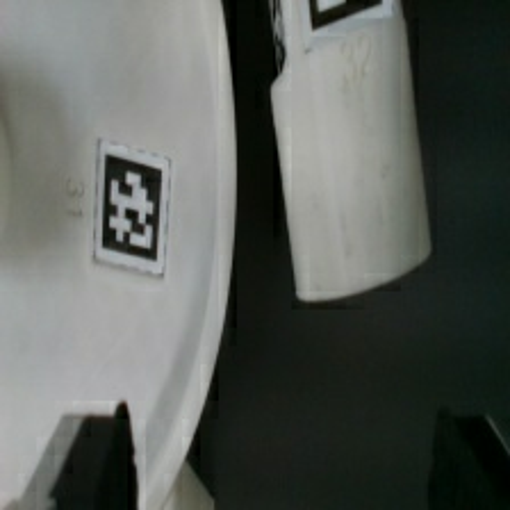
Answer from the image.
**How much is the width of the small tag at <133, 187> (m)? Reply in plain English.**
The real-world width of the small tag at <133, 187> is close to 0.025 m.

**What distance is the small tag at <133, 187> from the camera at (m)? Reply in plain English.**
The distance between the camera and the small tag at <133, 187> comes out to 0.129 m.

